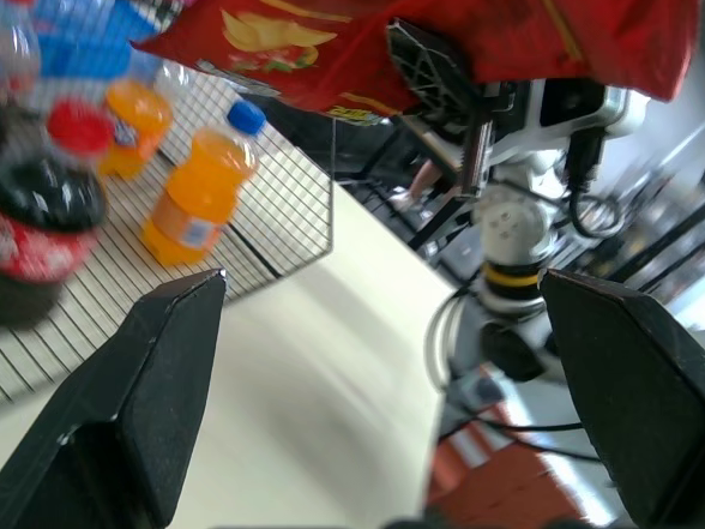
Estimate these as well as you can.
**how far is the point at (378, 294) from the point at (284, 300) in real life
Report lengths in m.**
Best guess: 0.162 m.

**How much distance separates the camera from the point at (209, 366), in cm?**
Close to 9.3 cm.

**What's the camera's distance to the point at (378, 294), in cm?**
The depth is 59.6 cm.

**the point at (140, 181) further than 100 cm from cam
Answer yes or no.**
No.

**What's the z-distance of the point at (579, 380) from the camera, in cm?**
About 9.2 cm.

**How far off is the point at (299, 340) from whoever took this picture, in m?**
0.441 m, roughly.

